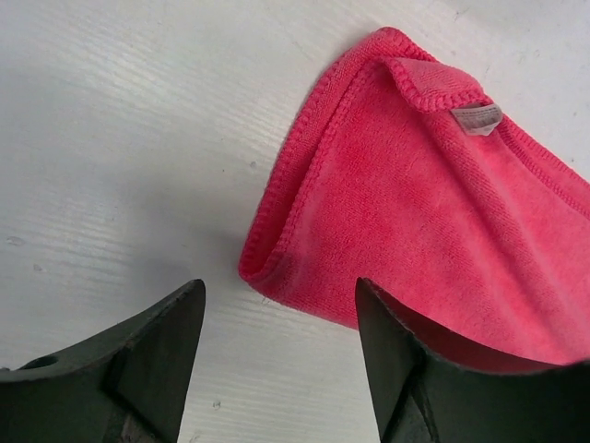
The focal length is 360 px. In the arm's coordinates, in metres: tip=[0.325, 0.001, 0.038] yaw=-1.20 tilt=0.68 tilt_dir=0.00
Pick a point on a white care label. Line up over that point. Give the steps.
White care label: pixel (476, 120)
Going straight down, the gripper lands at: (272, 271)
Gap right in the picture: about 0.087 m
Gap up in the picture: about 0.067 m
Picture right, in the arm's axes = (cos(yaw), sin(yaw)) = (cos(-1.20), sin(-1.20)) = (0.362, -0.932)
Picture up, in the arm's axes = (-sin(yaw), cos(yaw)) = (0.932, 0.362)
Move = gap right * picture right + gap up * picture up = 0.087 * (0.362, -0.932) + 0.067 * (0.932, 0.362) = (0.094, -0.057) m
Target = tip + move = (0.325, 0.001) + (0.094, -0.057) = (0.419, -0.056) m
Distance to move = sqrt(0.094^2 + (-0.057)^2) = 0.110 m
Lined up to begin with (within 0.02 m)? 0.110 >= 0.02, so no
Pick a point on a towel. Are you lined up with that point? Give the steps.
Towel: pixel (388, 191)
Going straight down, the gripper lands at: (272, 271)
Gap right in the picture: about 0.058 m
Gap up in the picture: about 0.034 m
Picture right, in the arm's axes = (cos(yaw), sin(yaw)) = (cos(-1.20), sin(-1.20)) = (0.362, -0.932)
Picture up, in the arm's axes = (-sin(yaw), cos(yaw)) = (0.932, 0.362)
Move = gap right * picture right + gap up * picture up = 0.058 * (0.362, -0.932) + 0.034 * (0.932, 0.362) = (0.053, -0.042) m
Target = tip + move = (0.325, 0.001) + (0.053, -0.042) = (0.378, -0.041) m
Distance to move = sqrt(0.053^2 + (-0.042)^2) = 0.068 m
Lined up (within 0.02 m)? 0.068 >= 0.02, so no
